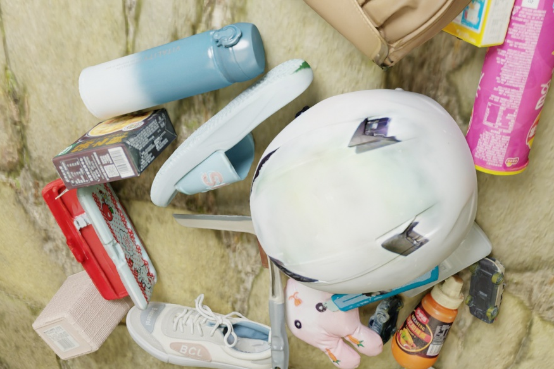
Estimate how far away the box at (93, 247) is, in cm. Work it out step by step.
Edge pixels: (77, 188), (139, 309)
Physical span ≈ 18.7 cm
Span in the image = √((139 - 77)² + (309 - 188)²) = 136 px
Focal length ≈ 580 px
Depth = focal length × physical span / span in the image = 580 × 18.7 / 136 = 79.8 cm
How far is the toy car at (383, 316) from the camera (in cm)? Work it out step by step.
Edge pixels: (400, 295), (377, 333)
Physical span ≈ 6.2 cm
Span in the image = √((400 - 377)² + (333 - 295)²) = 44 px
Depth = focal length × physical span / span in the image = 580 × 6.2 / 44 = 81.7 cm
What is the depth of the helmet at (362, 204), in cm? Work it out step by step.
Edge pixels: (250, 191), (477, 191)
Physical span ≈ 23.7 cm
Span in the image = 477 - 250 = 227 px
Depth = focal length × physical span / span in the image = 580 × 23.7 / 227 = 60.6 cm
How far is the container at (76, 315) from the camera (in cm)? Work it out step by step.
Edge pixels: (99, 292), (54, 352)
Physical span ≈ 11.5 cm
Span in the image = √((99 - 54)² + (352 - 292)²) = 75 px
Depth = focal length × physical span / span in the image = 580 × 11.5 / 75 = 88.9 cm
